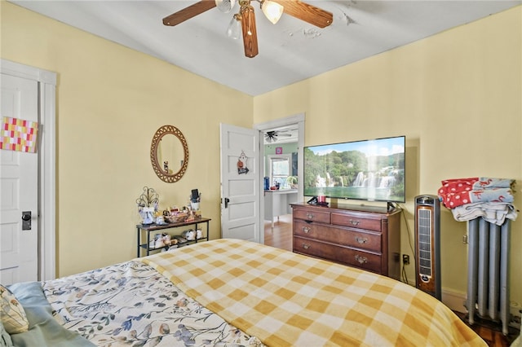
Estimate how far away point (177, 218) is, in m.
2.846
